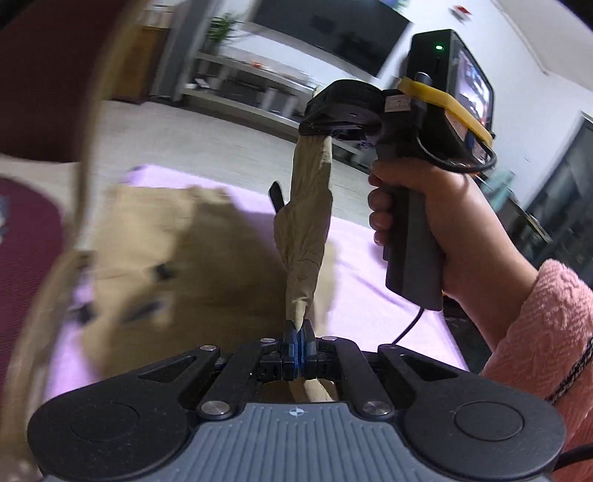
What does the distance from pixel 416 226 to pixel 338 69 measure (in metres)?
2.44

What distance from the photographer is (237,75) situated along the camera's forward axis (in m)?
1.81

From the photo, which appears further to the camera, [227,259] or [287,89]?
[287,89]

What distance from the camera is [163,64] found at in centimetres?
151.9

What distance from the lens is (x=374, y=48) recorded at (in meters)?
1.80

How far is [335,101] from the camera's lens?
16.5 centimetres

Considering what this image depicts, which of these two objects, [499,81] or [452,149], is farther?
[499,81]

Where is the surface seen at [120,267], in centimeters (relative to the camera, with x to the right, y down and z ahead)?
(-21.2, 0.6, 28.0)

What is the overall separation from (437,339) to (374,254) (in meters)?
0.23

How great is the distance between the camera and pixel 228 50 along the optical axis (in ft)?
5.44

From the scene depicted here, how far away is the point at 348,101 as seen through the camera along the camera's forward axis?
16.1 centimetres

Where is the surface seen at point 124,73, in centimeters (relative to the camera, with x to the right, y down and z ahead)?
(-128.4, -139.4, 136.5)

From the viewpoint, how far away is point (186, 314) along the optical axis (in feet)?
0.98

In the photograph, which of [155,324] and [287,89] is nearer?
[155,324]

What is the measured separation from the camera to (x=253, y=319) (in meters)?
0.33

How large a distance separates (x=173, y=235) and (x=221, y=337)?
16.5 centimetres

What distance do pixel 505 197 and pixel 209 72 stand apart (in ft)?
8.36
